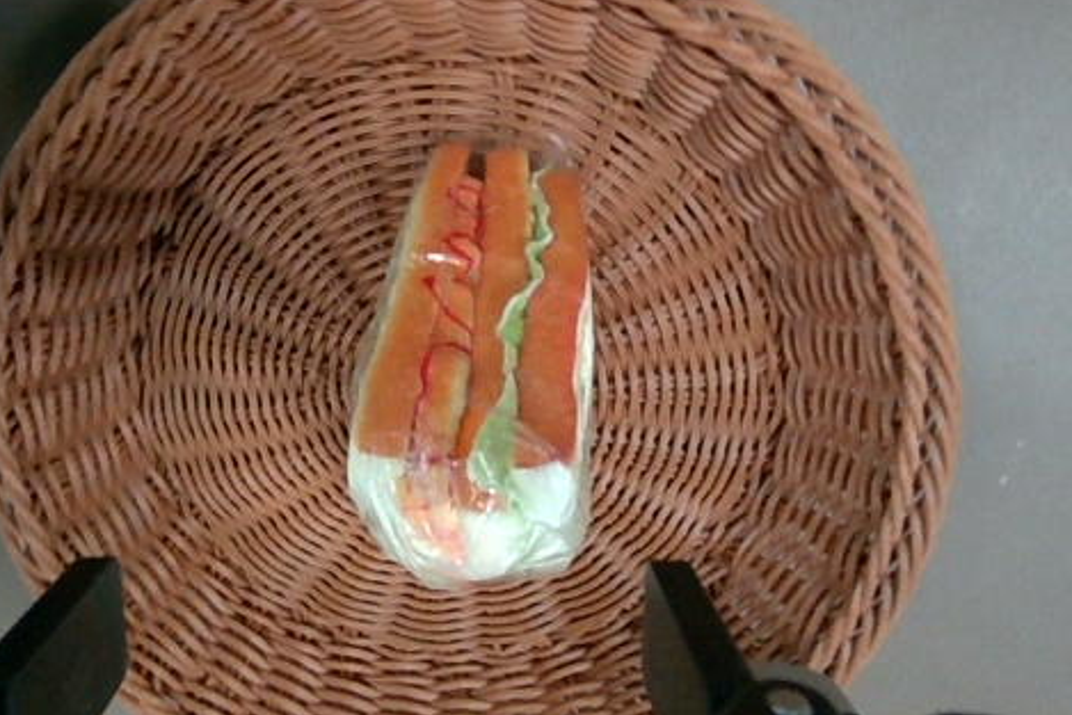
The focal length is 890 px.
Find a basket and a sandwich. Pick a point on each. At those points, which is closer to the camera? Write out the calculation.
Basket: pixel (177, 300), depth ≈ 30.2 cm
Sandwich: pixel (485, 368), depth ≈ 19.6 cm
Comparison: 19.6 < 30.2
Closer to the camera: sandwich
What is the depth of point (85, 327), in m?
0.291
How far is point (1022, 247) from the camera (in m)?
0.284
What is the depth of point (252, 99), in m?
0.279
